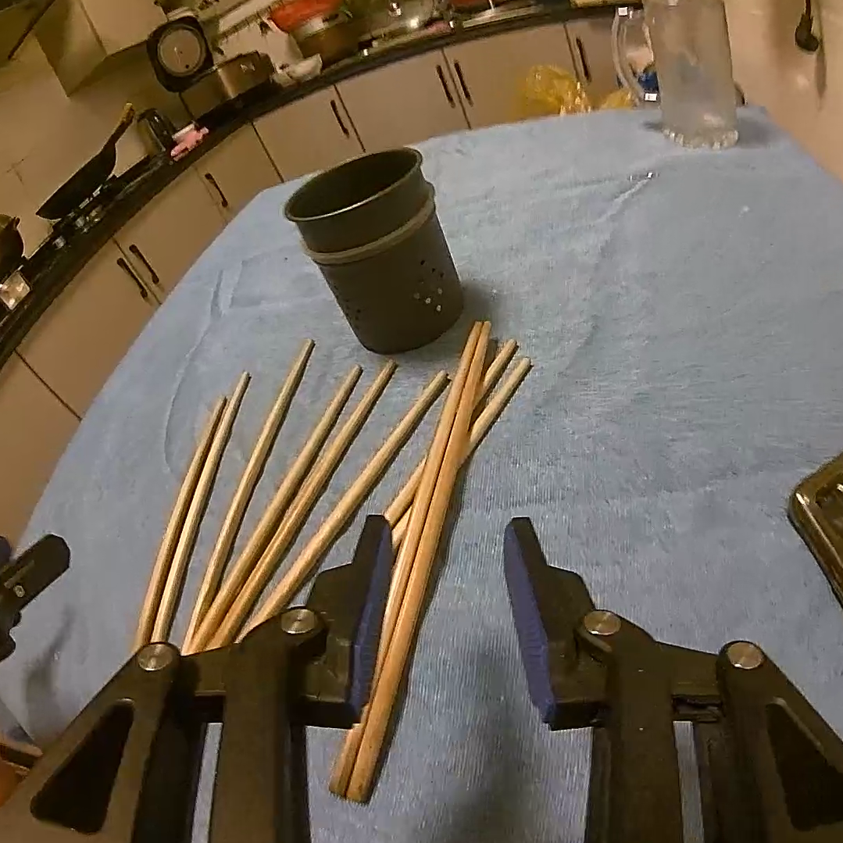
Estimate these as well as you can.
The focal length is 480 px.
Query: If this image were rotated a full 360 degrees, on which side of the dark cup would the wok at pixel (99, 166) be, left or right?
Result: left
Query: If this photo were rotated 90 degrees clockwise, would the wok be below or above the dark cup?
Result: above
Query: To centre the blue cloth at pixel (716, 319) in the next shot, should the wrist yaw left or right?
Result: right
